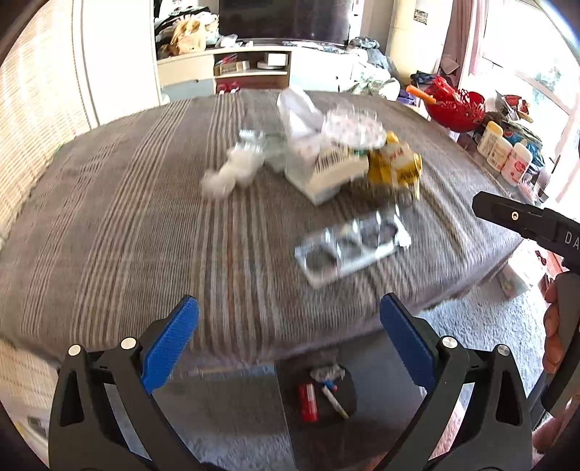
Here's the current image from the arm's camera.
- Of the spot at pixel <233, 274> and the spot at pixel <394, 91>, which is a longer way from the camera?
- The spot at pixel <394, 91>
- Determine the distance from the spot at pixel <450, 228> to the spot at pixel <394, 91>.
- Approx. 60.8 in
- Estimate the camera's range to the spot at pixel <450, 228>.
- Approx. 8.1 in
